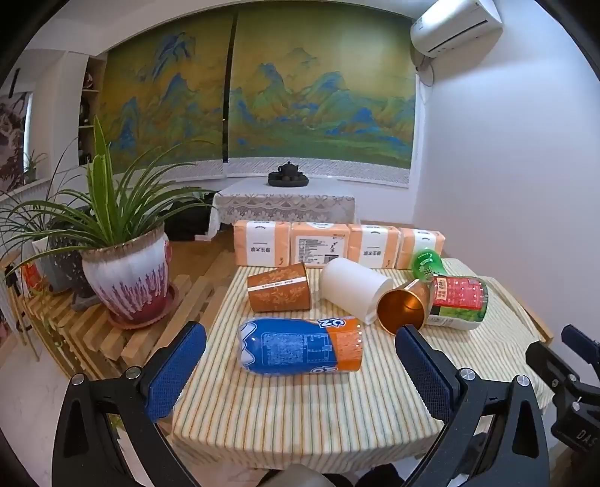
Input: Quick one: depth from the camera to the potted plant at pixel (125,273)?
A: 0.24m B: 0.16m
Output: A
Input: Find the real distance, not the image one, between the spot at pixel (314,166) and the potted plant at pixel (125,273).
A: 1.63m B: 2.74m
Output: A
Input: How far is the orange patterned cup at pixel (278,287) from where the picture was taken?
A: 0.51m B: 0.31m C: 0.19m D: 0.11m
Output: B
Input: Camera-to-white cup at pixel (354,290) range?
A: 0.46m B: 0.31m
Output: B
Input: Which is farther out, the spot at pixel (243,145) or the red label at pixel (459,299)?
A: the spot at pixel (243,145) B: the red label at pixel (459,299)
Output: A
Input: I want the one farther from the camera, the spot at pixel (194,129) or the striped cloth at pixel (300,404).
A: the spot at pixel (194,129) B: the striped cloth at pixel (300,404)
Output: A
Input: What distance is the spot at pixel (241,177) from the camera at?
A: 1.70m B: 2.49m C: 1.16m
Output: A
